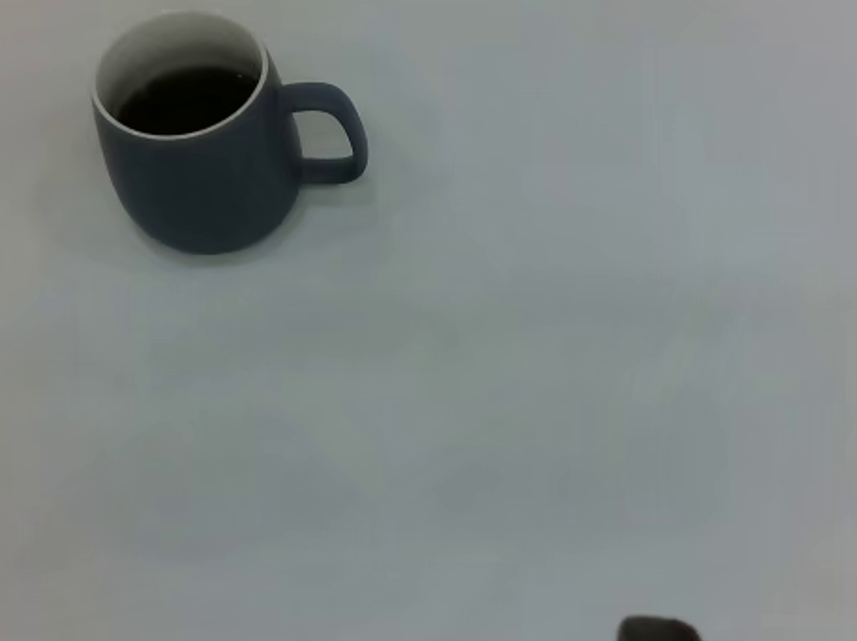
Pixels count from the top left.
(1) Wider than 0.2 meters? I mean the grey cup at [199, 160].
a. No b. Yes
Solution: a. No
(2) Give the depth of the grey cup at [199, 160] relative to the camera.
a. 1.05 meters b. 0.73 meters c. 0.52 meters d. 0.36 meters
Solution: c. 0.52 meters
